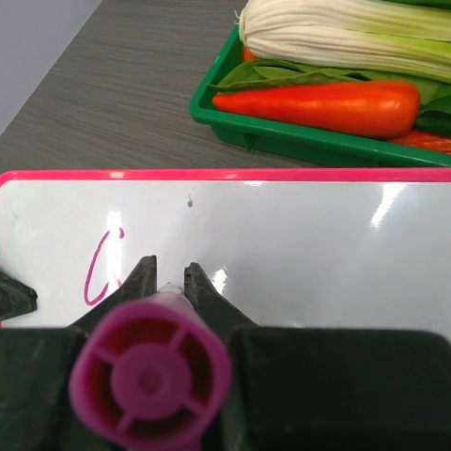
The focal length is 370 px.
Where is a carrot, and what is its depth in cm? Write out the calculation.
Position in the image: (317, 105)
Endpoints: (219, 109), (418, 109)
Size in pixels = 418 - 219 = 199 px
True size ~ 16.5 cm
Depth = focal length * true size / size in pixels = 370 * 16.5 / 199 = 30.7 cm
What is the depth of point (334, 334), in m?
0.034
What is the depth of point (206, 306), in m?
0.096
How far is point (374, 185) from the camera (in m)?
0.149
